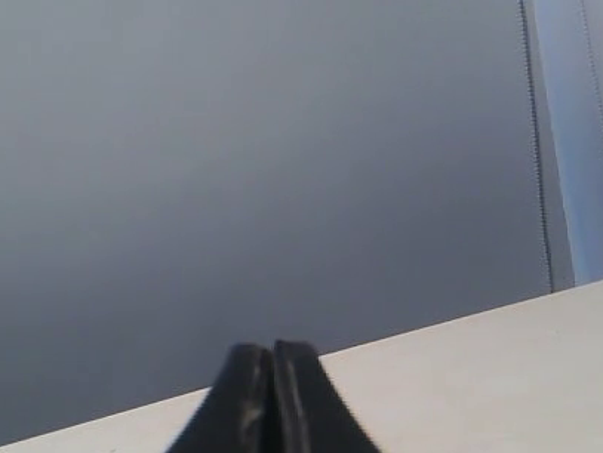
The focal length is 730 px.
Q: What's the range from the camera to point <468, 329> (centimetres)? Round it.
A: Around 72 centimetres.
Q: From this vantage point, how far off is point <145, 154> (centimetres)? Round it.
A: Around 95 centimetres.
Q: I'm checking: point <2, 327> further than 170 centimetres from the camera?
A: No.
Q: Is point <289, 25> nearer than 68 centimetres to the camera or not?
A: No.
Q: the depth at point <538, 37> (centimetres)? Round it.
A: Around 100 centimetres.
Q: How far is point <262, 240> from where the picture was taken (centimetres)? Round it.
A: Around 101 centimetres.
